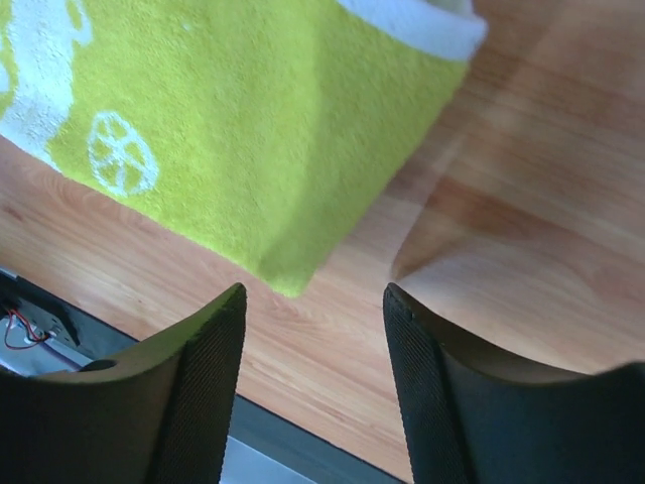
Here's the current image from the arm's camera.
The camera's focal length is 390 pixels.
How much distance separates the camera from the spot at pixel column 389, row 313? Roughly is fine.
14 centimeters
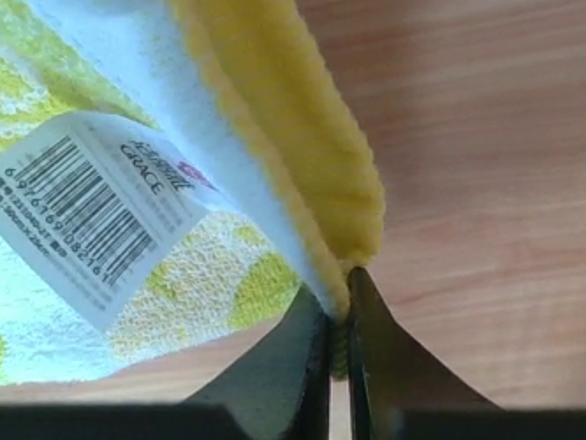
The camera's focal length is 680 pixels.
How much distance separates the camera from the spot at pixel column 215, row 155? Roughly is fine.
12 centimeters
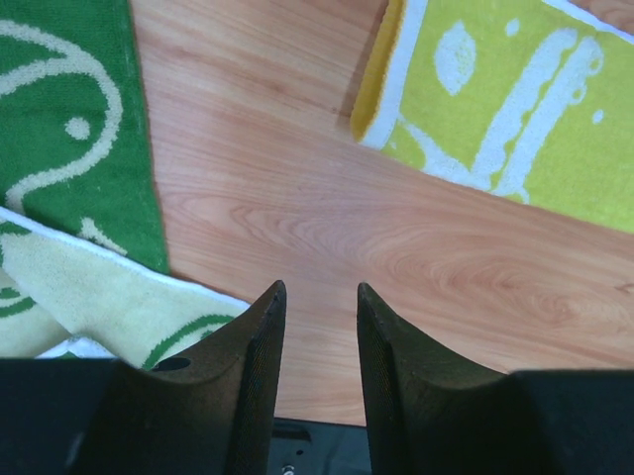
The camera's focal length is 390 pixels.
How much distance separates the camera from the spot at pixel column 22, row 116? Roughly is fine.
20 centimeters
